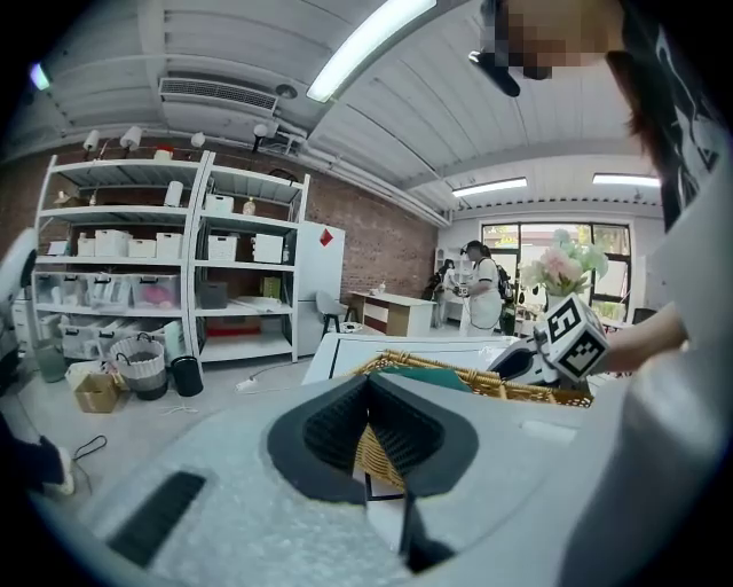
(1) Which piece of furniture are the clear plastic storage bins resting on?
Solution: The white shelving unit
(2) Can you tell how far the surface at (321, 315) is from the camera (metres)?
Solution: 1.92m.
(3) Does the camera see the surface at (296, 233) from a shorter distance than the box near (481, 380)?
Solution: No.
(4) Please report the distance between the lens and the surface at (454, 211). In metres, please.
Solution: 4.11m.
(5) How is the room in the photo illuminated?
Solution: Bright ceiling lights and window daylight
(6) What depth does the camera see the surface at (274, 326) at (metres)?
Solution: 2.05m.
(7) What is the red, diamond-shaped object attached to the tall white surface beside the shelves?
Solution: It appears to be a red diamond-shaped decoration.
